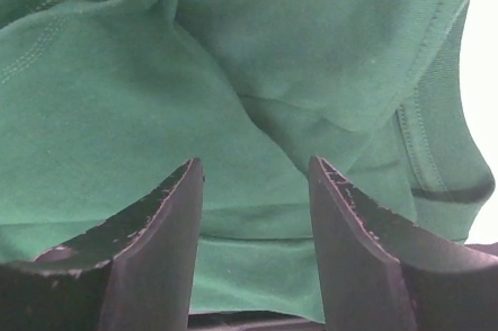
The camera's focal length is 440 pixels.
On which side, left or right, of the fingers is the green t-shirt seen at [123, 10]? left
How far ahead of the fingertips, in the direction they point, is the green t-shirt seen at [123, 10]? 0.033 m
